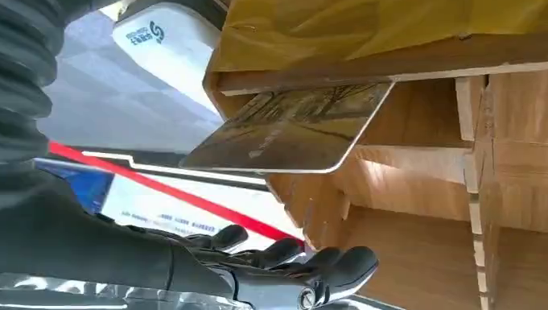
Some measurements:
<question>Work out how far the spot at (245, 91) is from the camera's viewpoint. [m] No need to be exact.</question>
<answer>The camera is 0.14 meters from the spot at (245, 91).</answer>
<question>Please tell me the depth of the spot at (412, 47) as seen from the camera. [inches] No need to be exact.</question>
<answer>4 inches.</answer>
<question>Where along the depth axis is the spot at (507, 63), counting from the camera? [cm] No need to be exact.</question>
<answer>Estimated at 9 centimeters.</answer>
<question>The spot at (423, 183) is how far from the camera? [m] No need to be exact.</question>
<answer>I'd estimate 0.20 meters.</answer>
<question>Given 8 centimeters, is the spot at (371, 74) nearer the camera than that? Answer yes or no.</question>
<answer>no</answer>
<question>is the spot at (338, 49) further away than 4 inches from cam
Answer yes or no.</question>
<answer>yes</answer>
